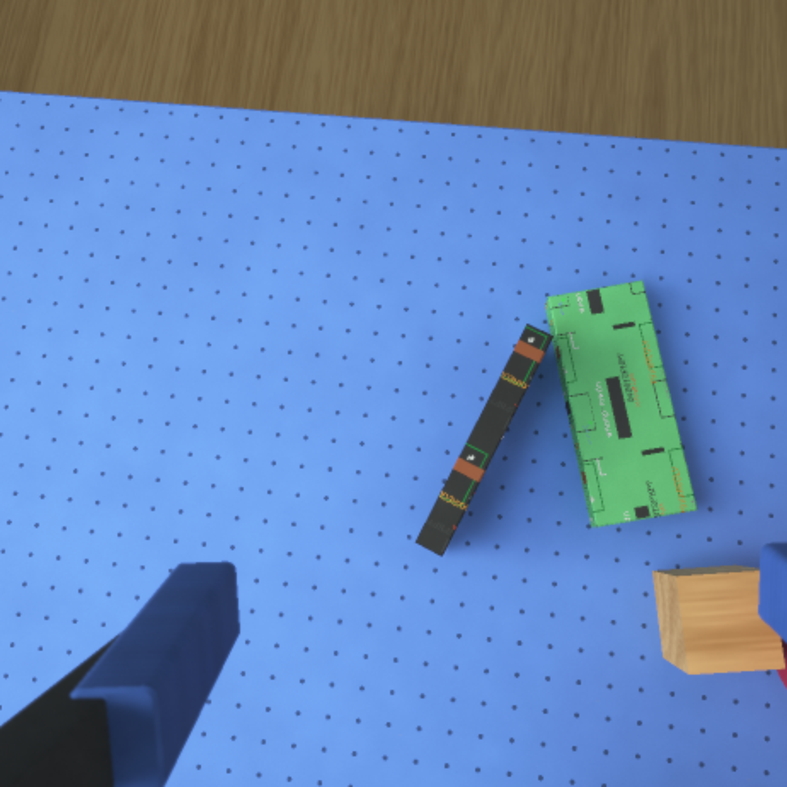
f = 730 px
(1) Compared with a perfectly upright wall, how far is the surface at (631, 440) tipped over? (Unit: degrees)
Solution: 90
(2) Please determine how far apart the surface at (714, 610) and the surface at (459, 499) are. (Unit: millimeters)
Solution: 123
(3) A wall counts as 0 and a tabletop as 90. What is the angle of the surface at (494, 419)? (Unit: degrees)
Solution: 90
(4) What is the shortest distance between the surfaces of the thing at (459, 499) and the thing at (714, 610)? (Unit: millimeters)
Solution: 96
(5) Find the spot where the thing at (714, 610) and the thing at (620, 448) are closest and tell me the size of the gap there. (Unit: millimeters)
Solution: 26
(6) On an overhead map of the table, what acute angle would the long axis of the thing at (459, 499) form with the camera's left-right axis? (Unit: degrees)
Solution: 62
